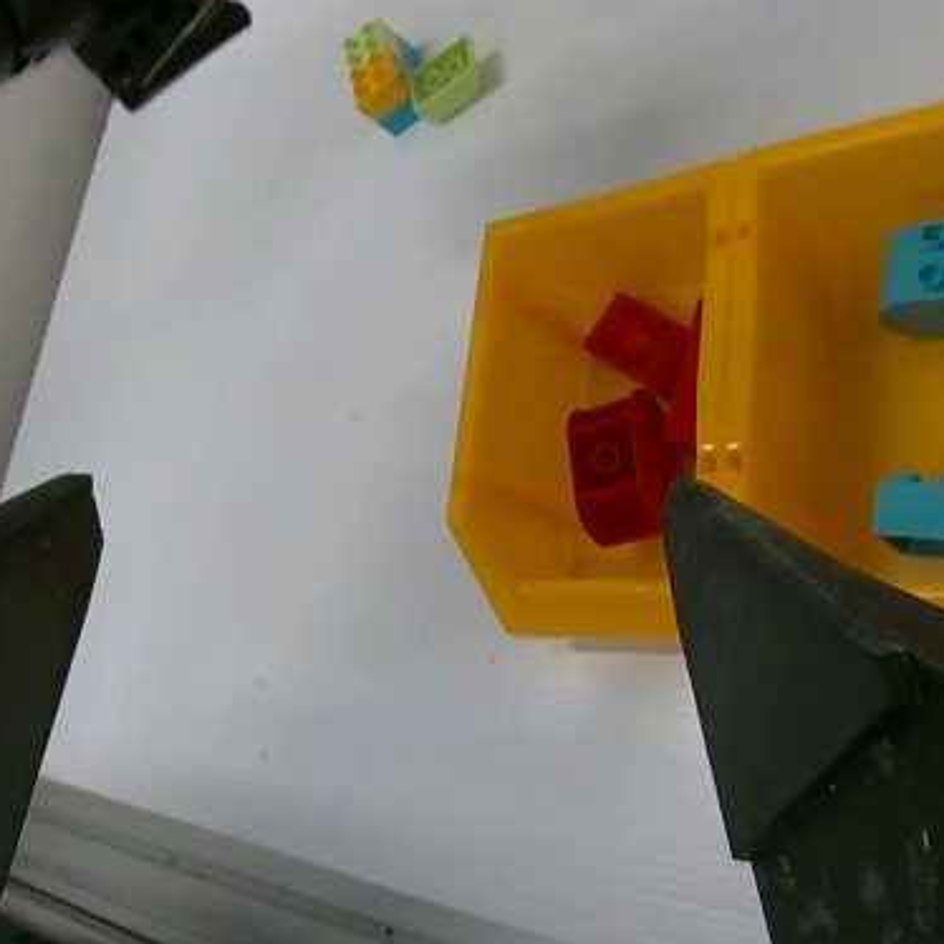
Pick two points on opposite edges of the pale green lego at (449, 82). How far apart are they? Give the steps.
Physical size ≈ 4.5 cm
Endpoints: (417, 107), (475, 63)
Apparent size = √((475 − 417)² + (107 − 63)²) = 73 px
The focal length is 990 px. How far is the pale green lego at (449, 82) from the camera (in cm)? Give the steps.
Distance = focal length × physical size ÷ apparent size = 990 × 4.5 ÷ 73 = 61.0 cm
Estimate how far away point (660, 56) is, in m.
0.523
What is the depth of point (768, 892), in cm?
10.6
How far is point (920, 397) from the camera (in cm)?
37.4
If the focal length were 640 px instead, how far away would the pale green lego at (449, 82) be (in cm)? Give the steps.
Distance = focal length × physical size ÷ apparent size = 640 × 4.5 ÷ 73 = 39.5 cm
